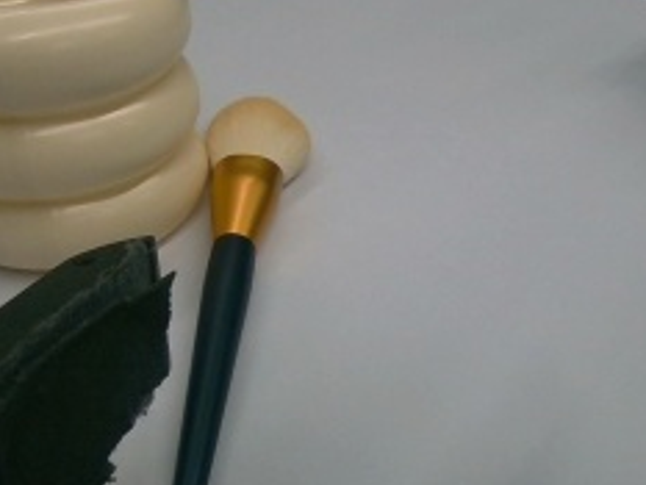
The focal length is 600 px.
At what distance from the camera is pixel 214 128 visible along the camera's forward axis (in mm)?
275

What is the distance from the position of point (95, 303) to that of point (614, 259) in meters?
0.236

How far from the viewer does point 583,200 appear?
0.935ft

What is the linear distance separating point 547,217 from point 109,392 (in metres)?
0.239

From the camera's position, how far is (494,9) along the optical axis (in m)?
0.488

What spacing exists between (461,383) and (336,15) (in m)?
0.341

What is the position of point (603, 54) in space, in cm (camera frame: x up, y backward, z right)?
(14.4, -42.8, 21.3)

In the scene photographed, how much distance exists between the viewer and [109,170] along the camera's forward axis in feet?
0.699

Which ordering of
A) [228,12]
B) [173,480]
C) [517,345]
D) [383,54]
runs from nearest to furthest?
[173,480]
[517,345]
[383,54]
[228,12]

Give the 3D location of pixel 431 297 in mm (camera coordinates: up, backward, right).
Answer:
(-22, -233, 43)

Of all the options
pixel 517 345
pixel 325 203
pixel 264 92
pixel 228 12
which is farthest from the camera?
pixel 228 12

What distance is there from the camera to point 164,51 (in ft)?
0.682

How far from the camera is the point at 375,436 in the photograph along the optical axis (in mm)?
188

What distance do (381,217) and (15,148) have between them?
0.468 feet

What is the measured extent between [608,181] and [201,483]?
0.798ft

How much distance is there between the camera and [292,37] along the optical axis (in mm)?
423

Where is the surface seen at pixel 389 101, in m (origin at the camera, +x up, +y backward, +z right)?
(0.085, -0.357, 0.041)

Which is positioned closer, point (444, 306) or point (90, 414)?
point (90, 414)

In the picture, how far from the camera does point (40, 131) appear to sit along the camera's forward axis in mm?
198

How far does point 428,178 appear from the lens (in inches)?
11.61

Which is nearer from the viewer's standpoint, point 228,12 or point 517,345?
point 517,345

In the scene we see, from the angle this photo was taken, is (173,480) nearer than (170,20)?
Yes

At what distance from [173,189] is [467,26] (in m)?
0.313
